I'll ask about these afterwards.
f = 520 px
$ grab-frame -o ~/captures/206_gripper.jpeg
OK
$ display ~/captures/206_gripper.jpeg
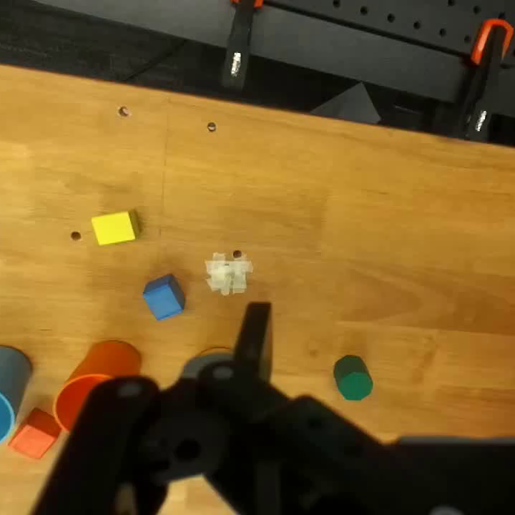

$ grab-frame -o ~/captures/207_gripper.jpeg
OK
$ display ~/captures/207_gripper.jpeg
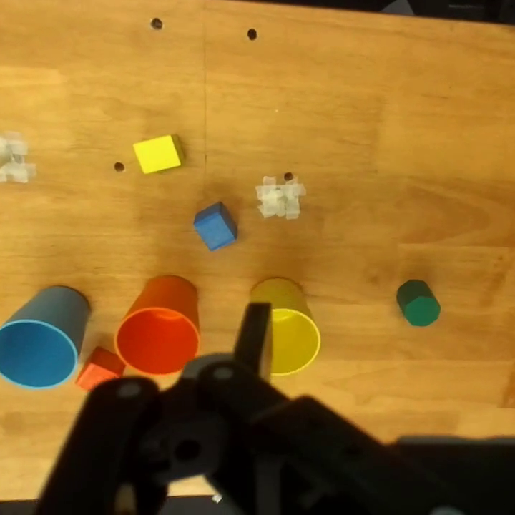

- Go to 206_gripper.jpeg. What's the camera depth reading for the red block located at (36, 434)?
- 56.5 centimetres
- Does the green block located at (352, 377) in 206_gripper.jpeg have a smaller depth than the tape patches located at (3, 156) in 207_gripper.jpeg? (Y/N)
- N
